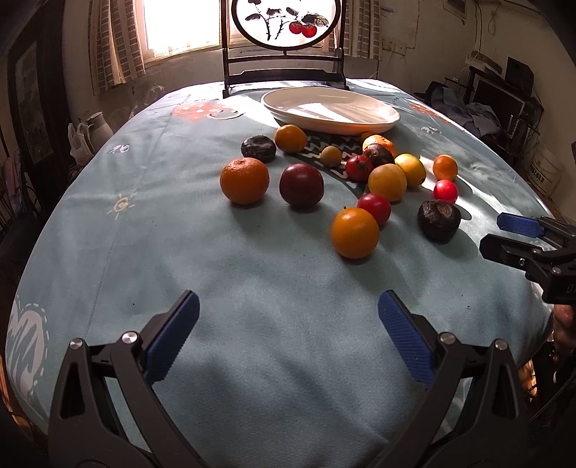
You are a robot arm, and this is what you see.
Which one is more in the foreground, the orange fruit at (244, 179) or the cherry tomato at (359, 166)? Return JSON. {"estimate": "orange fruit"}
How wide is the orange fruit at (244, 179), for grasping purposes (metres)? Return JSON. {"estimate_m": 0.044}
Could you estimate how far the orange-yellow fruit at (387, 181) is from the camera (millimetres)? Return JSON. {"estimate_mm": 190}
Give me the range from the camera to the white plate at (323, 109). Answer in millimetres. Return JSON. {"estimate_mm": 393}
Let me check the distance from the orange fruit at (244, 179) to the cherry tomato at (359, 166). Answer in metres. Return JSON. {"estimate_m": 0.116}
